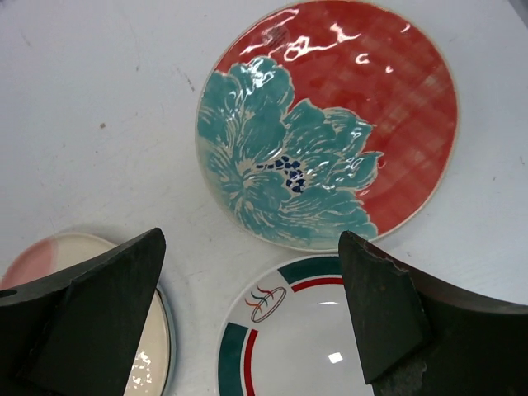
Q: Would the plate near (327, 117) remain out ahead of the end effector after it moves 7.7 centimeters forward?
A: Yep
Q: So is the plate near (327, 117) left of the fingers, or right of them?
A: Right
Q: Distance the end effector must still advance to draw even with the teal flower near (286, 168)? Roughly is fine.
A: 12 centimeters
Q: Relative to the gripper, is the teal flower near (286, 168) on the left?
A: Nope
